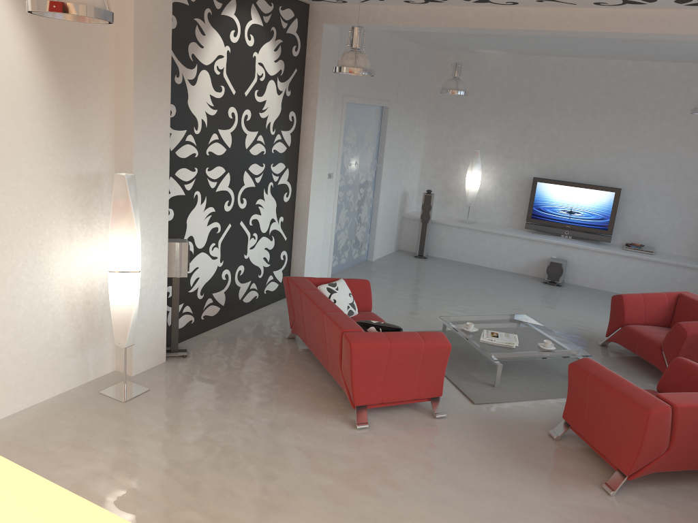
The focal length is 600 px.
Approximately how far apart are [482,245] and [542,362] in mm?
4134

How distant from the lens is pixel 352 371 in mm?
4657

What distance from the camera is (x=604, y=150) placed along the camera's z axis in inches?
381

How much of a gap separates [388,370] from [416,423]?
503 mm

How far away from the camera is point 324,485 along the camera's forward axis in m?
3.97

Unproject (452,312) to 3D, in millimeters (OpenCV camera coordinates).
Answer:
(1325, 656, 7707)

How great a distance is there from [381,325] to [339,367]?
0.48 m

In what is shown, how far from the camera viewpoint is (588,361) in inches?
185

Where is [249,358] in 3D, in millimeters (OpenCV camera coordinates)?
(-956, 930, 5789)

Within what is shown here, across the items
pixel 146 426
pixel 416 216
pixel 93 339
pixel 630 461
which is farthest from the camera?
pixel 416 216

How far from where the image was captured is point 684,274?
893 cm

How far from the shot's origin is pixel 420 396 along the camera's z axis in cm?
499

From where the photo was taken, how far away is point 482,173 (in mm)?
10624

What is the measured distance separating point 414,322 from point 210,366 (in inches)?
104

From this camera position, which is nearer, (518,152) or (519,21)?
(519,21)

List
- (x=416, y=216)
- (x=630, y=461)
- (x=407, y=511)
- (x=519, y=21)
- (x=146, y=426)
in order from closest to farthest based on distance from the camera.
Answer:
(x=407, y=511), (x=630, y=461), (x=146, y=426), (x=519, y=21), (x=416, y=216)

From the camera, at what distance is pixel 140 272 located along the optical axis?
182 inches

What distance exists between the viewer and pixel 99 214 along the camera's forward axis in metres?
4.82

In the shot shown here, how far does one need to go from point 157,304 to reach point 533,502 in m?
3.41

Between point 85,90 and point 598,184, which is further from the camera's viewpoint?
point 598,184

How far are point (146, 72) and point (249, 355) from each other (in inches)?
107

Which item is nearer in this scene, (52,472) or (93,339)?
(52,472)

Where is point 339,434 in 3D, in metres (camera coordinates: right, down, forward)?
(-0.07, 1.32, 4.61)
